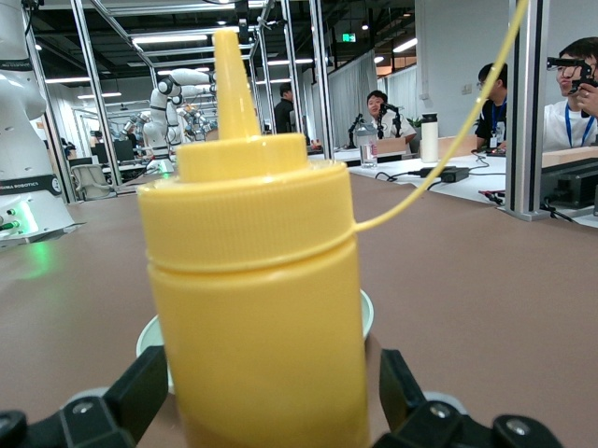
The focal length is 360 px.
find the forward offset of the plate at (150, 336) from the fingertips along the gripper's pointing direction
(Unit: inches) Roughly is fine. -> Approximately 5 inches.
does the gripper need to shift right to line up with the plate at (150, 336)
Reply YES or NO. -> NO.
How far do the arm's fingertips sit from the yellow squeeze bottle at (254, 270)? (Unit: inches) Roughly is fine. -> Approximately 3 inches.
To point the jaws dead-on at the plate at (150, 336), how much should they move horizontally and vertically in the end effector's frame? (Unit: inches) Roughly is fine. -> Left 5 inches, down 2 inches.
